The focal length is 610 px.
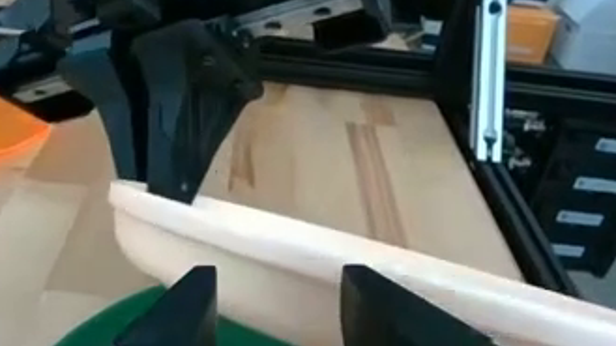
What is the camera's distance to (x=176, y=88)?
223 mm

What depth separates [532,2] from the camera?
10.558 feet

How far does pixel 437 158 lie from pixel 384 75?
0.395 feet

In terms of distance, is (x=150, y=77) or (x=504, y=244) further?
(x=504, y=244)

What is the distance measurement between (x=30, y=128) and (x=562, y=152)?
48.8cm

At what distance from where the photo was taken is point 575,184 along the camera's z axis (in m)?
0.64

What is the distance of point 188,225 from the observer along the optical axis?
0.553ft

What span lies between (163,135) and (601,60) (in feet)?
10.71

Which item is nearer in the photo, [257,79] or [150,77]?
[150,77]

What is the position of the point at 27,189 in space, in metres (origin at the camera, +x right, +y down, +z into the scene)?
(-0.186, 0.011, 0.380)

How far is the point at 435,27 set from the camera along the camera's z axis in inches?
29.98

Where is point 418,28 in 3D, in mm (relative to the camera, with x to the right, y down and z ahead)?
(120, -162, 708)

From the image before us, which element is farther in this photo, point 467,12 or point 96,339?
point 467,12

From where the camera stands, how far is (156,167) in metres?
0.22

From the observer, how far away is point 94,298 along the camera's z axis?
12.35 inches

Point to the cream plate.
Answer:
(512,313)

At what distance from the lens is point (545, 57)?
3186 mm

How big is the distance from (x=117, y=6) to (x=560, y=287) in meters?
0.31
